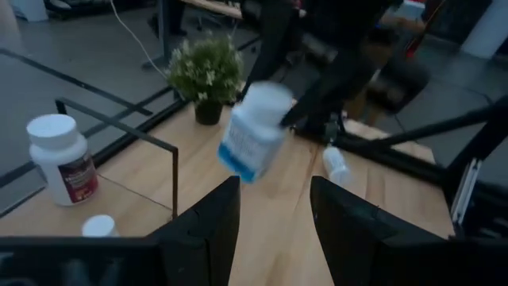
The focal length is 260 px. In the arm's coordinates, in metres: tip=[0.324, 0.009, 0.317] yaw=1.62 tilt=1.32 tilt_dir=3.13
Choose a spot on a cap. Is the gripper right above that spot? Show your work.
Cap: pixel (98, 227)
Going straight down, the gripper lands: below the image
Gap right in the image: about -0.154 m
Gap up in the image: about 0.112 m
Image right, in the arm's axes = (cos(yaw), sin(yaw)) = (cos(1.62), sin(1.62)) = (-0.049, 0.999)
Image up, in the arm's axes = (-sin(yaw), cos(yaw)) = (-0.999, -0.049)
Move = gap right * image right + gap up * image up = -0.154 * (-0.049, 0.999) + 0.112 * (-0.999, -0.049) = (-0.104, -0.159) m
Target = tip + move = (0.324, 0.009) + (-0.104, -0.159) = (0.220, -0.150) m
Distance to move = sqrt((-0.104)^2 + (-0.159)^2) = 0.190 m
Lined up (within 0.02 m)? 0.190 >= 0.02, so no
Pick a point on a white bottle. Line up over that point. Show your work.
White bottle: pixel (59, 147)
Going straight down, the gripper lands: below the image
Gap right in the image: about -0.232 m
Gap up in the image: about 0.188 m
Image right, in the arm's axes = (cos(yaw), sin(yaw)) = (cos(1.62), sin(1.62)) = (-0.049, 0.999)
Image up, in the arm's axes = (-sin(yaw), cos(yaw)) = (-0.999, -0.049)
Move = gap right * image right + gap up * image up = -0.232 * (-0.049, 0.999) + 0.188 * (-0.999, -0.049) = (-0.176, -0.241) m
Target = tip + move = (0.324, 0.009) + (-0.176, -0.241) = (0.148, -0.232) m
Distance to move = sqrt((-0.176)^2 + (-0.241)^2) = 0.298 m
Lined up before the move (within 0.02 m)? 0.298 >= 0.02, so no
